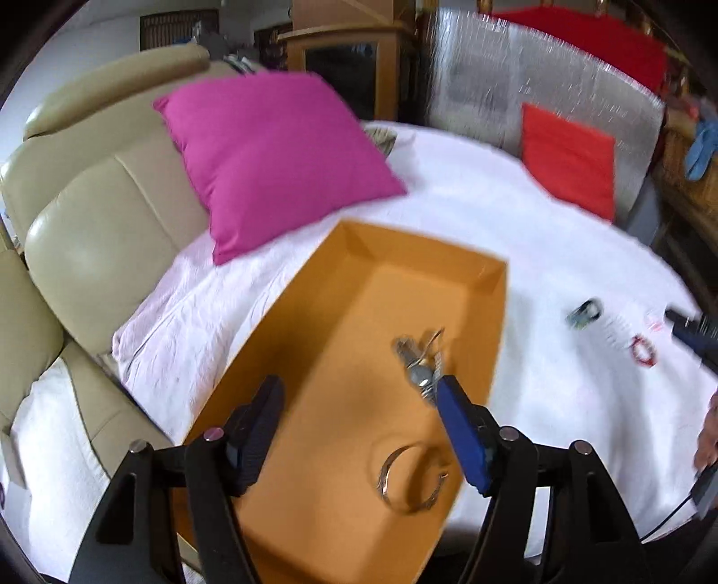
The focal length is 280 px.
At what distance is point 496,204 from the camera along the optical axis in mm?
533

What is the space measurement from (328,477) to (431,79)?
1.219m

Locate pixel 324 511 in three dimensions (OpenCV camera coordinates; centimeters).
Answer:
(-2.9, 17.1, 18.6)

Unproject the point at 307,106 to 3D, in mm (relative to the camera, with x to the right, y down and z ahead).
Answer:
(-91, -361, 391)

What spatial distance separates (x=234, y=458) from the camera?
6.5cm

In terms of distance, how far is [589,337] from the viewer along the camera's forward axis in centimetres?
28.0

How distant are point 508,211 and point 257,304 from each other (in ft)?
1.718

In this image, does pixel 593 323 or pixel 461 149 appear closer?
pixel 593 323

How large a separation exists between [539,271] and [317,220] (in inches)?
14.74

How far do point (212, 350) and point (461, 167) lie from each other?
0.637 m

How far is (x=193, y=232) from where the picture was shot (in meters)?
0.391

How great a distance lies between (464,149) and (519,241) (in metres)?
0.349

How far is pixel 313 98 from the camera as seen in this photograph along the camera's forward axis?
404mm

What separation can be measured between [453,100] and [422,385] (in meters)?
1.098

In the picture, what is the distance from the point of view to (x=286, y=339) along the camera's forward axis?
0.929 ft

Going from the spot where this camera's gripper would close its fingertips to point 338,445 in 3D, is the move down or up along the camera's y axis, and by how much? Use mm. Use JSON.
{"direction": "down", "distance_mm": 85}

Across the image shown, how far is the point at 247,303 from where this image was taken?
32.5 cm

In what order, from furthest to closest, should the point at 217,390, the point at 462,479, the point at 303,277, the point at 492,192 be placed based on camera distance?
the point at 492,192, the point at 303,277, the point at 217,390, the point at 462,479

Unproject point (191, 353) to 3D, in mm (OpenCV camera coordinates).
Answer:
(-204, 55, 290)

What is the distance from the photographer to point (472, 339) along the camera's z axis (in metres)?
0.275

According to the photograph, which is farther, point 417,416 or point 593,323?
point 593,323

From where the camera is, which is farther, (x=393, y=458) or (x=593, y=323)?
(x=593, y=323)

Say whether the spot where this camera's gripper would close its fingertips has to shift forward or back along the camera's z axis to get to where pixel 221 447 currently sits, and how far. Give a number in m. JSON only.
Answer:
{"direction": "back", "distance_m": 0.063}

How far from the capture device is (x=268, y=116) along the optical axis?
0.347 meters

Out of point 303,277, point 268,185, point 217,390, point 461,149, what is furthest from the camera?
point 461,149

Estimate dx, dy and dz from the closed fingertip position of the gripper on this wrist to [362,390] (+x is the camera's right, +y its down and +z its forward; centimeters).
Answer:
(0.4, 4.2, 12.0)

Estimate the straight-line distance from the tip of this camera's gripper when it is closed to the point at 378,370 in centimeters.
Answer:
13.5
